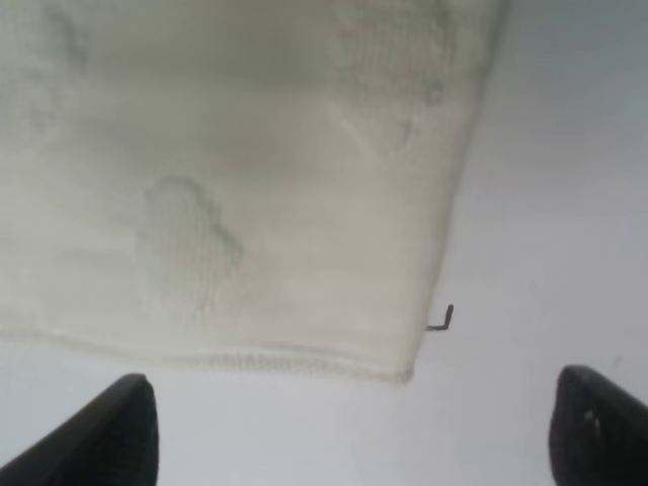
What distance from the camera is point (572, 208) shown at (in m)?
0.178

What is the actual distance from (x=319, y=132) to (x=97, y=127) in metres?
0.054

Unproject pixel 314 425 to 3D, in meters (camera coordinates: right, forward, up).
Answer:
(-0.005, 0.193, -0.056)

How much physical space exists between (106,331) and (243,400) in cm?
4.5

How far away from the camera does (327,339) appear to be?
0.584 feet

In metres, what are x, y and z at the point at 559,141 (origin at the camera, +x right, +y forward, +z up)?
(0.063, 0.170, 0.029)

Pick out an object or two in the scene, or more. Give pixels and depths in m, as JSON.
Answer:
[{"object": "cream towel", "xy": [234, 172], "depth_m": 0.157}]

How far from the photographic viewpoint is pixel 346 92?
0.153 meters

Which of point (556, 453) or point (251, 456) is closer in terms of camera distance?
point (556, 453)

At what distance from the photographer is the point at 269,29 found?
0.147 metres

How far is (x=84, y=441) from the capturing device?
0.094 m

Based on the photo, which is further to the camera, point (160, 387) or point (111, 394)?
point (160, 387)

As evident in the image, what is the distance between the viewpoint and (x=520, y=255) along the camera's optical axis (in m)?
0.182

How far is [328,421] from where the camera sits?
19.3 centimetres

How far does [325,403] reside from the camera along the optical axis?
7.49 inches

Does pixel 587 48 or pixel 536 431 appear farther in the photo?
pixel 536 431

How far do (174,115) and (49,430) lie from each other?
106mm

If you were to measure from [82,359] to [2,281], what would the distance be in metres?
0.031
